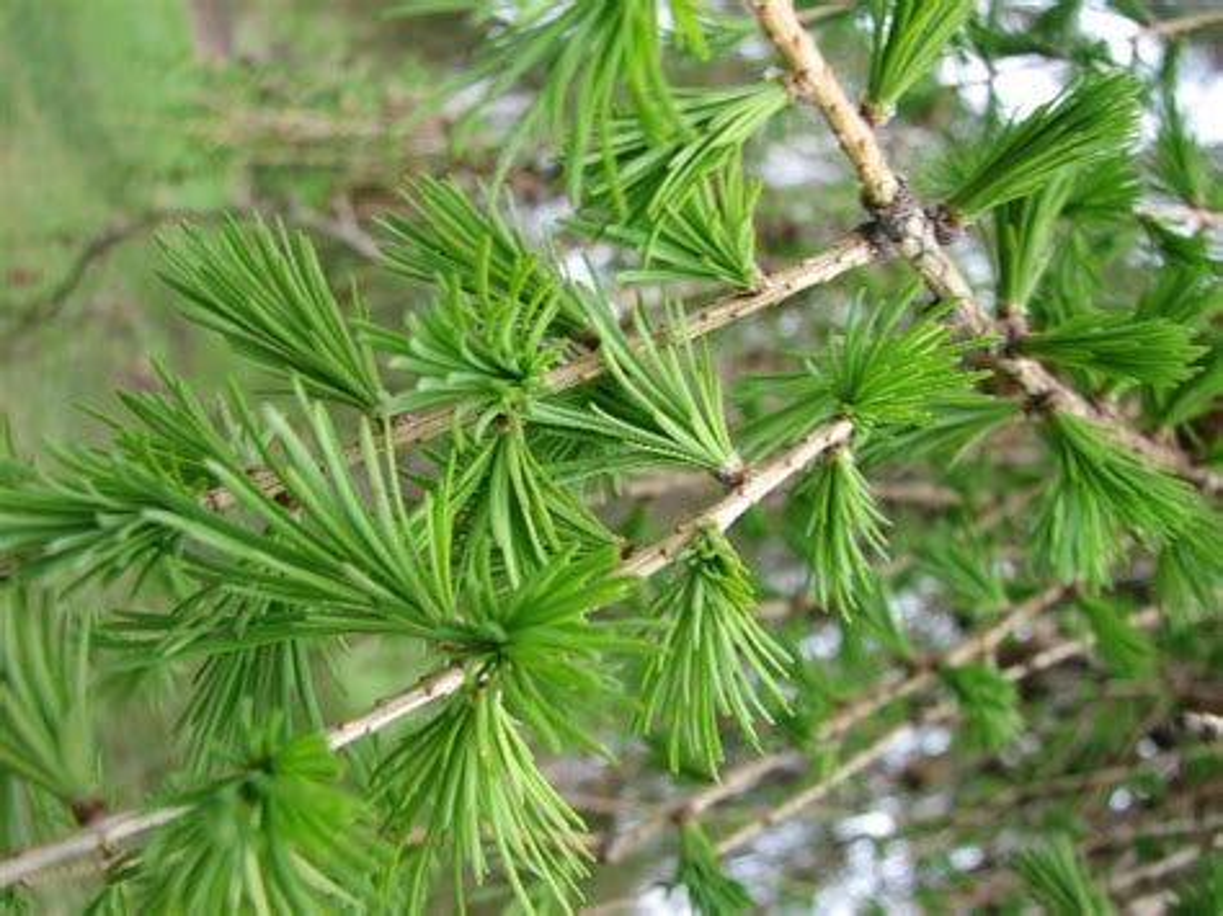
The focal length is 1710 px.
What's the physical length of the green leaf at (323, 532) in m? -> around 0.026 m
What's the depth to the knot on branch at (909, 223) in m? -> around 0.173 m
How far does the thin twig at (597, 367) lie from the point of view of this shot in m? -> around 0.165 m
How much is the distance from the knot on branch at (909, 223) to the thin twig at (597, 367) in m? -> around 0.036 m
